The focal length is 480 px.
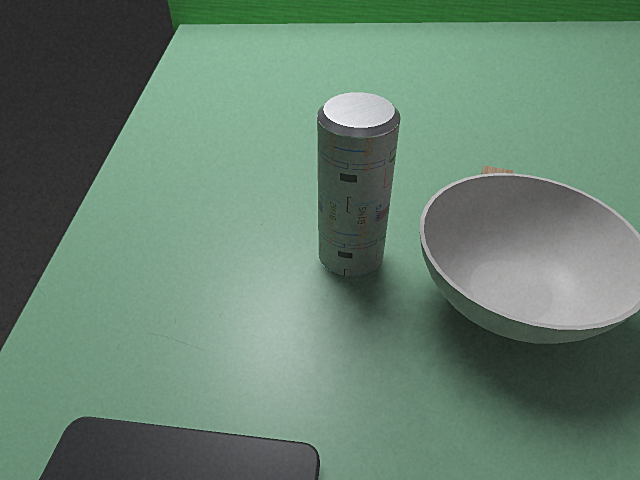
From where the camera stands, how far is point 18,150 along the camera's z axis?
2211 millimetres

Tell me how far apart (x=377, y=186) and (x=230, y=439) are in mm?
180

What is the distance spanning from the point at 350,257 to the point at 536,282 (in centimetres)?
14.6

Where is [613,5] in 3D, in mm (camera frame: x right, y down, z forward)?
(463, -370, 761)

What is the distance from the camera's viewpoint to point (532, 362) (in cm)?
32.6

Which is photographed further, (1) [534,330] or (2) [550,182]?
(2) [550,182]

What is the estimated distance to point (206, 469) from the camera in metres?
0.27

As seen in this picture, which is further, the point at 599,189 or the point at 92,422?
the point at 599,189

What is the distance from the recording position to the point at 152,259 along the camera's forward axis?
1.304ft

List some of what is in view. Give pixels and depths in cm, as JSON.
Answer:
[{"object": "bowl", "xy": [531, 257], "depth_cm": 38.9}]

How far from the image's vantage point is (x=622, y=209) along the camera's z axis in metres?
0.44

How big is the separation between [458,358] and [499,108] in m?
0.36

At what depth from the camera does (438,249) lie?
0.37 metres

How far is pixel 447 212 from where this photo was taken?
15.01 inches

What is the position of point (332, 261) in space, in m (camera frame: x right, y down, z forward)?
(0.010, 0.017, 0.372)

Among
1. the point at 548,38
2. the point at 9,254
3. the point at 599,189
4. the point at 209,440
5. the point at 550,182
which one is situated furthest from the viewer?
the point at 9,254

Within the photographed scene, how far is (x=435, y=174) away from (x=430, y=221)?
0.430 feet

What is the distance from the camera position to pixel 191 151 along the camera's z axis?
51.2cm
